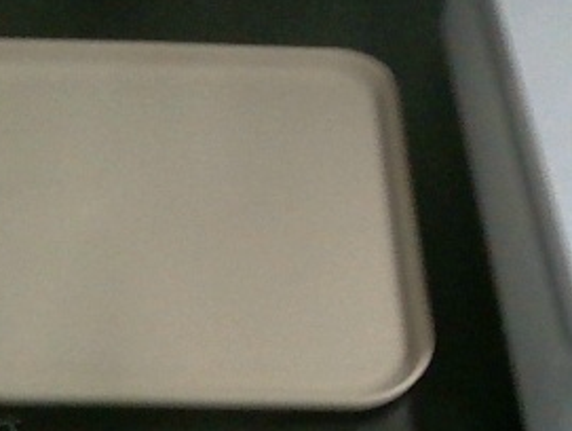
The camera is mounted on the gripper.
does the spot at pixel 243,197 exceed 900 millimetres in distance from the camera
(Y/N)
N.
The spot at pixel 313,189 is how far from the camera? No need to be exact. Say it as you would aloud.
Four hundred twenty-two millimetres.
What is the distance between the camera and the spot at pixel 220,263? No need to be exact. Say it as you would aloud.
Three hundred ninety-one millimetres.
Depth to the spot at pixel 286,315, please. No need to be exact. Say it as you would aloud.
Three hundred seventy-two millimetres.
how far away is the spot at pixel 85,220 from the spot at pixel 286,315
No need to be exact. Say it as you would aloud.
One hundred ten millimetres.
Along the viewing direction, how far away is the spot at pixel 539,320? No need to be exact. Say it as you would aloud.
Three hundred one millimetres.
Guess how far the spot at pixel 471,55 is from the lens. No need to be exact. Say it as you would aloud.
Four hundred fifteen millimetres.
